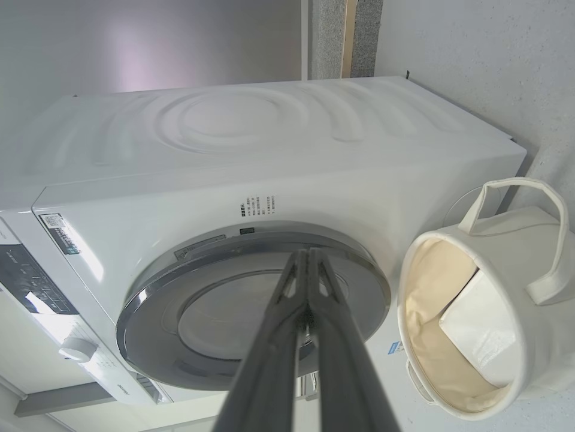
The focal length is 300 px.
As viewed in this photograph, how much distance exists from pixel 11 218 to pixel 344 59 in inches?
34.56

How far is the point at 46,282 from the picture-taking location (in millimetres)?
428

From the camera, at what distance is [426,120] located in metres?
0.524

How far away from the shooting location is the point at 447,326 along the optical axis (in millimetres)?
549

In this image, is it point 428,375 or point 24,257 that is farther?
point 428,375

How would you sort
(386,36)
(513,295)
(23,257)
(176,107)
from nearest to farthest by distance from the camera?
1. (513,295)
2. (23,257)
3. (176,107)
4. (386,36)

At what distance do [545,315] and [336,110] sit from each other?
44.8 cm

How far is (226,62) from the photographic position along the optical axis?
1.118 m

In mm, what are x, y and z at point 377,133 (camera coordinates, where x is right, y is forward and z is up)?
(148, 480, 136)

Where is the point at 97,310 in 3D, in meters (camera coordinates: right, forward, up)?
(-0.299, 0.478, -0.149)

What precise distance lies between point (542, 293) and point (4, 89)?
1.511 meters

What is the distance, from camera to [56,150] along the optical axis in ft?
1.422

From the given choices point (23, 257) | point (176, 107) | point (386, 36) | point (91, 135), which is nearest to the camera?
point (23, 257)

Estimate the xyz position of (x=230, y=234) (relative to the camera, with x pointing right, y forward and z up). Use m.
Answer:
(-0.080, 0.418, -0.026)

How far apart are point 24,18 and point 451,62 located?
4.085 ft

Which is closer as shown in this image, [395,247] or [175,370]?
[395,247]

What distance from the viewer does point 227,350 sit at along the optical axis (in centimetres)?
64.4

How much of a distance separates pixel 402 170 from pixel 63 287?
0.514 metres

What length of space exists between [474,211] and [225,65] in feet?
3.460

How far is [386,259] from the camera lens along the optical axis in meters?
0.526

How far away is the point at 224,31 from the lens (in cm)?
106.1

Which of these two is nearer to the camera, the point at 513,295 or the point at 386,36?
the point at 513,295

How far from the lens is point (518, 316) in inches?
11.06
